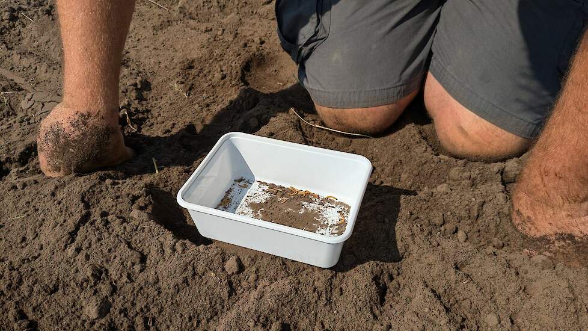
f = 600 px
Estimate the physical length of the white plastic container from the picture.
0.180 m
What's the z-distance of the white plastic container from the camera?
0.636 m
